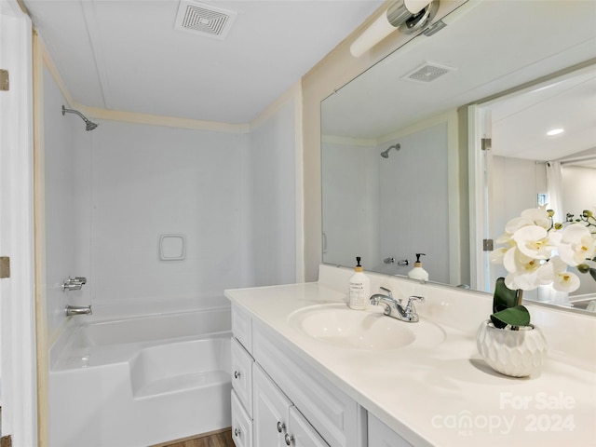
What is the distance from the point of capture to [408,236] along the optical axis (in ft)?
4.47

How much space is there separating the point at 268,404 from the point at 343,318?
15.9 inches

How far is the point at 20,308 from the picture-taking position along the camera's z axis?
1.50 m

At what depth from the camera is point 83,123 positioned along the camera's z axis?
2619mm

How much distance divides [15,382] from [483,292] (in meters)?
1.94

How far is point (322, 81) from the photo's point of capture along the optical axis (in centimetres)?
193

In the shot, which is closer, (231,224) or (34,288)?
(34,288)

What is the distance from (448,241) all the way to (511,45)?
615 mm

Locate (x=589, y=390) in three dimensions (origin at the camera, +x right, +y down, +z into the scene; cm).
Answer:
(57, 33, 66)

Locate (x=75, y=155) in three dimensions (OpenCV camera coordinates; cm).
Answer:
(-167, -51, 253)

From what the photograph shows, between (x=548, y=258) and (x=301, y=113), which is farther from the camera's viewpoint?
(x=301, y=113)

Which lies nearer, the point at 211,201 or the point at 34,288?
the point at 34,288

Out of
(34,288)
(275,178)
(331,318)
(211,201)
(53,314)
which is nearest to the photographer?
(331,318)

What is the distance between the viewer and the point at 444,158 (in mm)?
1187

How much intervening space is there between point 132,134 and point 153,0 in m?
1.61

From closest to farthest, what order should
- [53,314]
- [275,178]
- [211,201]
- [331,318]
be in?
[331,318] → [53,314] → [275,178] → [211,201]

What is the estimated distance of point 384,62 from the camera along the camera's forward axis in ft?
4.82

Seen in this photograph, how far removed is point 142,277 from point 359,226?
200cm

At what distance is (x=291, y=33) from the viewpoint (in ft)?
5.28

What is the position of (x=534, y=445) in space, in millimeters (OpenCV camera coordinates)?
(346, 325, 493)

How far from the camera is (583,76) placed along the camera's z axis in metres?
0.80

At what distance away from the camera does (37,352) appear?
62.6 inches

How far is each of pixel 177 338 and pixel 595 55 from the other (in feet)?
8.52
